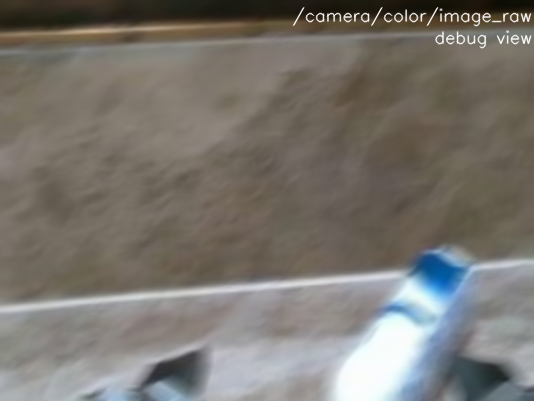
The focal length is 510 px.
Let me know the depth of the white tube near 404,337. 0.233 m
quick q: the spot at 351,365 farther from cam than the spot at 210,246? no
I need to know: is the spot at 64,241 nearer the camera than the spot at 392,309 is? no
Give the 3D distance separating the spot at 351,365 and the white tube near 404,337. 0.028 m
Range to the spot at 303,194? 0.318 m
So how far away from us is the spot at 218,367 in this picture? 0.279 m
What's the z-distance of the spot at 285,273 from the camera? 0.329 m
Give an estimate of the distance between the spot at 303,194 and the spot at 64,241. 0.147 m
